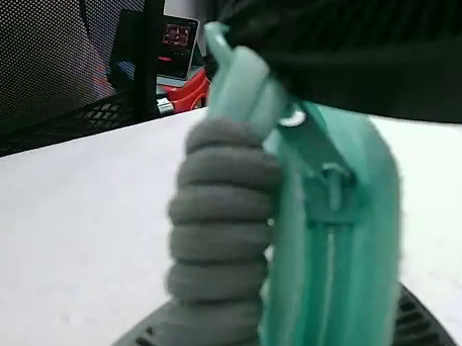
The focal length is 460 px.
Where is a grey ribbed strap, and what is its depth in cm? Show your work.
Location: (220, 210)
Opposite edges: (170, 247), (265, 259)
Span in pixels = √((265 - 170)² + (259 - 247)²) = 96 px
Actual span ≈ 1.5 cm
Depth = focal length × actual span / span in pixels = 460 × 1.5 / 96 = 7.2 cm
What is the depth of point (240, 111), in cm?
7.8
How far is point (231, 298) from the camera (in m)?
0.070
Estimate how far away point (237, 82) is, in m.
0.079
